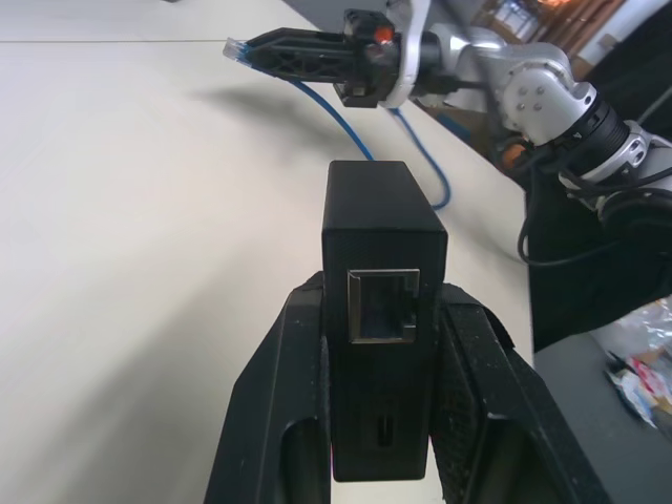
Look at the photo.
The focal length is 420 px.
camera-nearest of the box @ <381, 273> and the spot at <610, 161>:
box @ <381, 273>
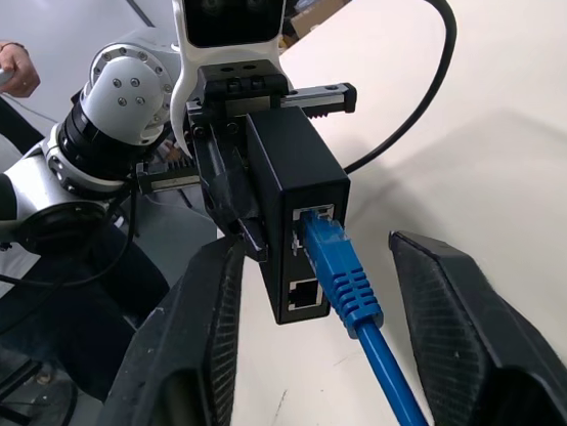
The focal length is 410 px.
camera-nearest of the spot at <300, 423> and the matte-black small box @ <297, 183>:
matte-black small box @ <297, 183>
